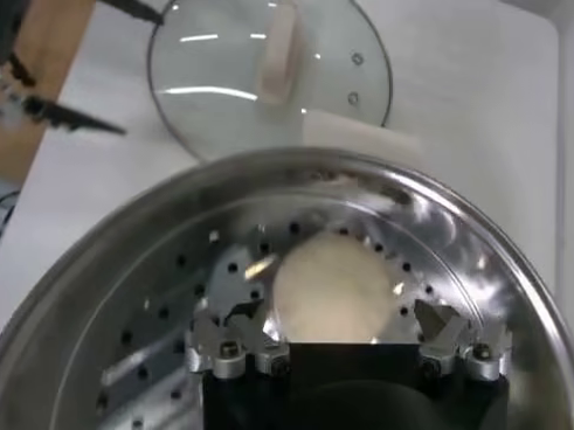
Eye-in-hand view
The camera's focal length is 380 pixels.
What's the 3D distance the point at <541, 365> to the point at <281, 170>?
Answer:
17.9 cm
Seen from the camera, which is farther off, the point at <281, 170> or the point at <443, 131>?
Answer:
the point at <443, 131>
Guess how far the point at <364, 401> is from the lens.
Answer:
12.5 cm
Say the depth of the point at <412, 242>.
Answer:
25.6 cm
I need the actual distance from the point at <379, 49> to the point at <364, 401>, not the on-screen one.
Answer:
45.0 cm
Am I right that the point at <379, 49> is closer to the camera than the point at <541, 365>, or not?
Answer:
no
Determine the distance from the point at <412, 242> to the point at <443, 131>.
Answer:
26.4 cm
